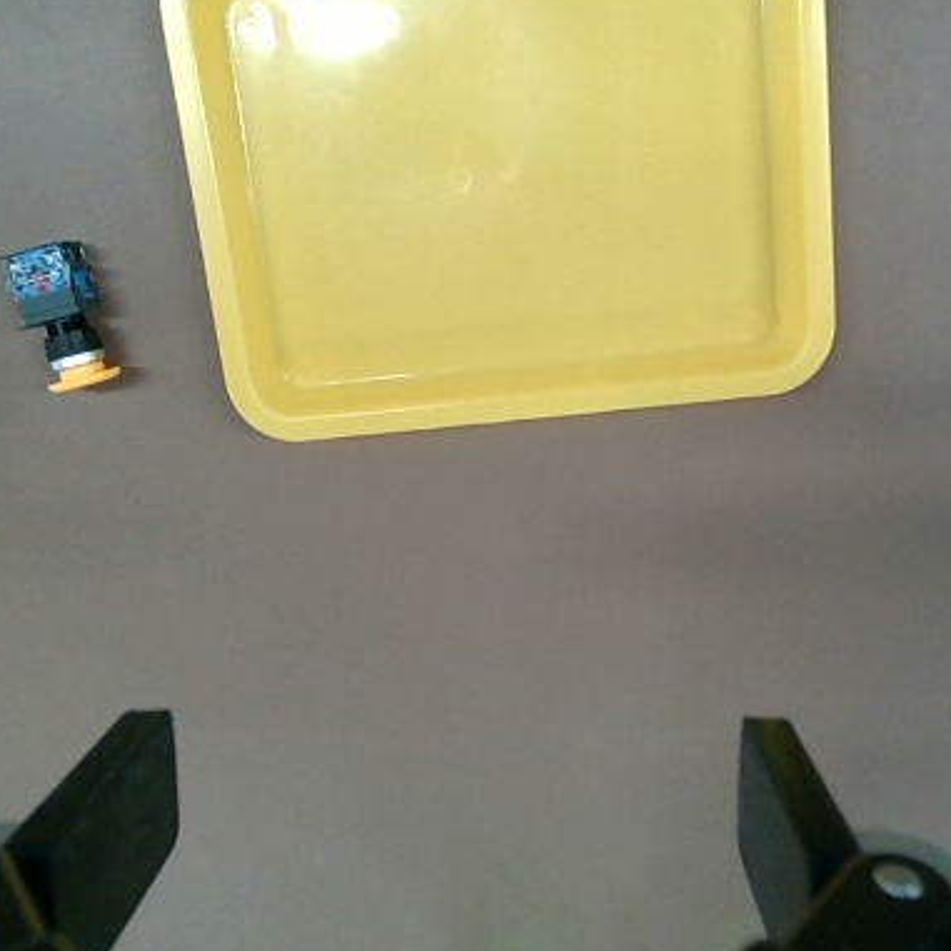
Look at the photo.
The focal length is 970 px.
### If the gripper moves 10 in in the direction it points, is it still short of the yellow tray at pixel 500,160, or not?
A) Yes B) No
A

